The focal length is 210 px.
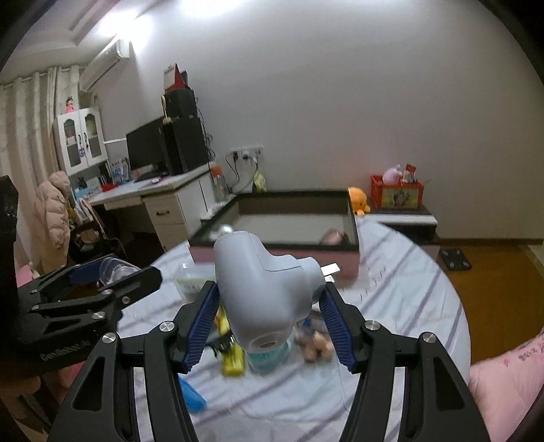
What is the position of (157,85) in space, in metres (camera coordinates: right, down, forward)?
(-0.914, -1.229, 1.242)

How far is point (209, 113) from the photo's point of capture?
1.291 metres

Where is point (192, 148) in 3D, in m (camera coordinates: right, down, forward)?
(-0.490, -0.555, 1.235)

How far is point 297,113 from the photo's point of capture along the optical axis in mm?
1160

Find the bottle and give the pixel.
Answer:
(115,268)

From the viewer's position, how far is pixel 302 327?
19.3 centimetres

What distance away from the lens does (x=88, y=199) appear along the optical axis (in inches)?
56.51

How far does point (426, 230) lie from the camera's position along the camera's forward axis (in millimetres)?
938

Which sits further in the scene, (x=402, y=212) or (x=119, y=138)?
(x=119, y=138)

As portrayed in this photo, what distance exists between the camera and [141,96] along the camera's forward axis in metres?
1.319

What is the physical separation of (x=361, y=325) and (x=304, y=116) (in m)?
1.349

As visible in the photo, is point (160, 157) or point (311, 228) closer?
point (311, 228)

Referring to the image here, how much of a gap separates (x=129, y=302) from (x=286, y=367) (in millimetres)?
163

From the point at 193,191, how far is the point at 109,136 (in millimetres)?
1533

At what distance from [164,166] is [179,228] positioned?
2.176 feet

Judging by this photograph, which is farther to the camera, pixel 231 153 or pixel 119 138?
pixel 119 138

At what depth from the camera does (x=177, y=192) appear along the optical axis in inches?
42.55

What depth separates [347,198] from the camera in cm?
43.8
